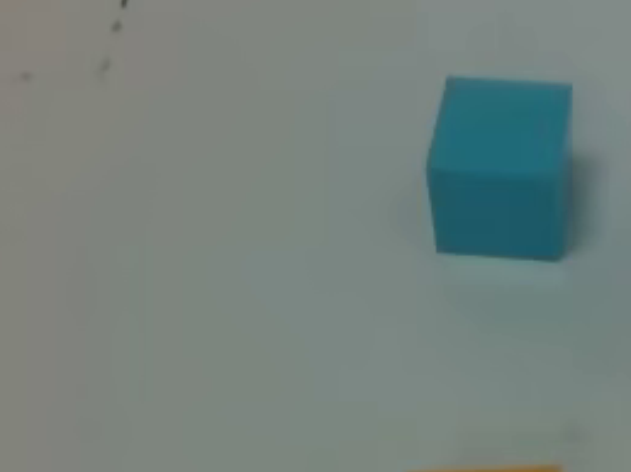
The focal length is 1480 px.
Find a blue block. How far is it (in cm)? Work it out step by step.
Pixel: (503, 132)
Endpoints: (497, 256), (500, 80)
Span in the image = √((500 − 497)² + (256 − 80)²) = 176 px
Real span ≈ 5.5 cm
Depth = focal length × real span ÷ span in the image = 1480 × 5.5 ÷ 176 = 46.2 cm
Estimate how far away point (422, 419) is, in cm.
43.3
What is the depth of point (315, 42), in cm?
54.1
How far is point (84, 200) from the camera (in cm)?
49.0
